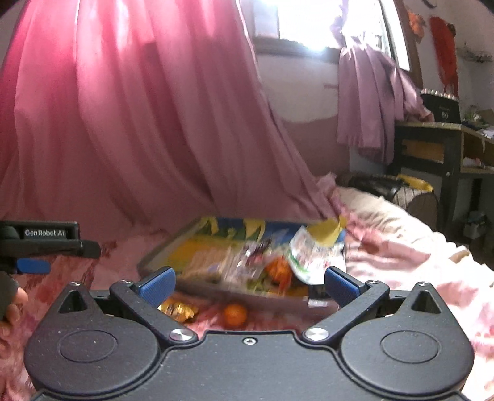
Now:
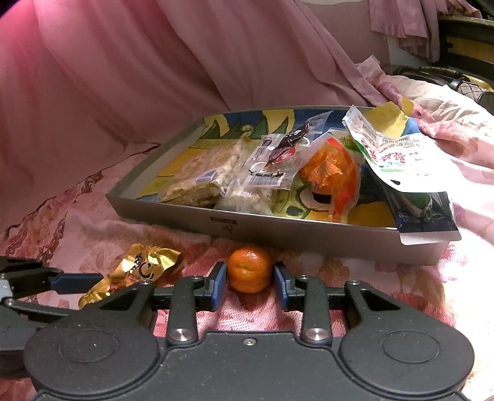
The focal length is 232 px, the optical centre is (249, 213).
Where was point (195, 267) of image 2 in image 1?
[204, 316]
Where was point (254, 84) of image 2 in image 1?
[238, 191]
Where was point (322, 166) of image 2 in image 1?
[275, 268]
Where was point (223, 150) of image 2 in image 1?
[220, 251]
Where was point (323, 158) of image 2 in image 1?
[277, 263]
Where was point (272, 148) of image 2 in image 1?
[249, 254]
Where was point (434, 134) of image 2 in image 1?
[361, 238]
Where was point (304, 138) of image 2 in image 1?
[268, 248]
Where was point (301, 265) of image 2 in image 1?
[261, 317]
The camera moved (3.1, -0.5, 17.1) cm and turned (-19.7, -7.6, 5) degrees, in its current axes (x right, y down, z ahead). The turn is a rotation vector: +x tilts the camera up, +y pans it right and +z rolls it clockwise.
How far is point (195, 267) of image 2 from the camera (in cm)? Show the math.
Same point in image 1: (204, 316)
Lens distortion: too large to triangulate
Estimated depth ≈ 18.8 cm
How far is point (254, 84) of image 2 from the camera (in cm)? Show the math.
Same point in image 1: (238, 191)
Lens distortion: too large to triangulate
Estimated depth ≈ 48.0 cm
